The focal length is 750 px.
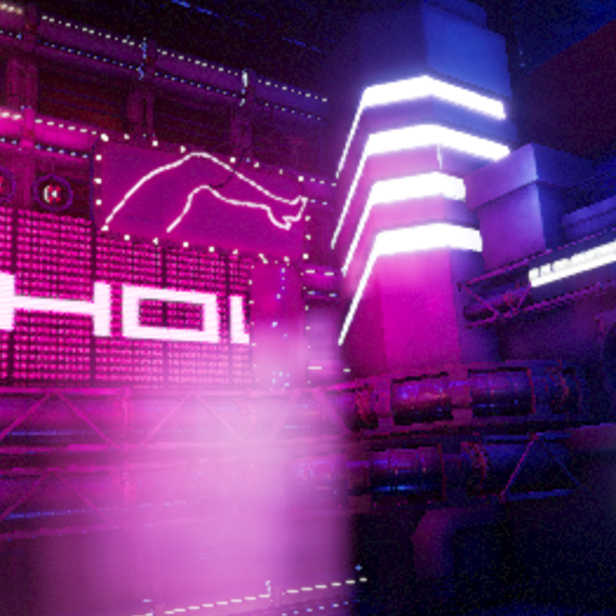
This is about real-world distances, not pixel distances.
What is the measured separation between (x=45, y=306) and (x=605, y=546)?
70.4 ft

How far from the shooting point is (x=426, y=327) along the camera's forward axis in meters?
33.3

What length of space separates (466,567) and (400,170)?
17826 millimetres

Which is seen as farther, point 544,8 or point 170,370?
point 544,8

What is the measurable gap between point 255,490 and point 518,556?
10997mm

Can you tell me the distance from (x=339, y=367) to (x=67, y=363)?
504 inches

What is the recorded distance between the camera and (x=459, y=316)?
33.2 m

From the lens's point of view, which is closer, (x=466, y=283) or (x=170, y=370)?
(x=170, y=370)

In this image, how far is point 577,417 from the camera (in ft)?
90.0

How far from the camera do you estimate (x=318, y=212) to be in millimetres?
38012

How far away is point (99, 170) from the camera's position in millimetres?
29931

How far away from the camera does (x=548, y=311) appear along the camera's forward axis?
3082 cm

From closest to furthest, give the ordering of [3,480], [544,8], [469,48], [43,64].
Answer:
[3,480] → [43,64] → [469,48] → [544,8]

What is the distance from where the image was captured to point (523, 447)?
25.5 m

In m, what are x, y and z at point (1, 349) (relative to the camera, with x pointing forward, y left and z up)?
(26.50, 10.53, -1.41)

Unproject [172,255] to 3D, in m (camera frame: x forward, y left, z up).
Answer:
(30.99, 5.45, 2.17)

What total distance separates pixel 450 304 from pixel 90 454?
1621cm

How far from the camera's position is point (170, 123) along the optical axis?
114 feet

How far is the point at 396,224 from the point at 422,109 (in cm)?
581

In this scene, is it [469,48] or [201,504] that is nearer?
[201,504]

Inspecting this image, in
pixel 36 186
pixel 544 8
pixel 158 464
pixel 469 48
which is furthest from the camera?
pixel 544 8

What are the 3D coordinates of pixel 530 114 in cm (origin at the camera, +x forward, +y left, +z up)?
(4140, -1248, 1084)

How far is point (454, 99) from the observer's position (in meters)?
37.3
